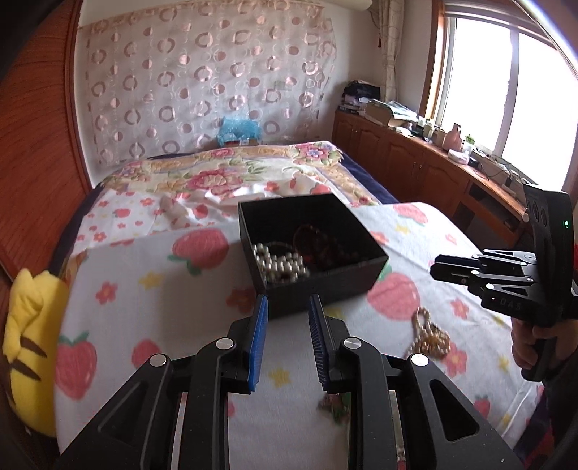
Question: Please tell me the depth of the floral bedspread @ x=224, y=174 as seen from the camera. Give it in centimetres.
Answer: 104.5 centimetres

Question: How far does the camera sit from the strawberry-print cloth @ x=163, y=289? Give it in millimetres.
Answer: 217 millimetres

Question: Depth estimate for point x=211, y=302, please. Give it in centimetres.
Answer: 21.5 centimetres

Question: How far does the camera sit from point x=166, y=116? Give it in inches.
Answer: 56.3 inches

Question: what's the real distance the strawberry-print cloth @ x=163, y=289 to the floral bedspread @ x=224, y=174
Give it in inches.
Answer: 37.1 inches

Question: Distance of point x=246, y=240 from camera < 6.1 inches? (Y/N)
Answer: N

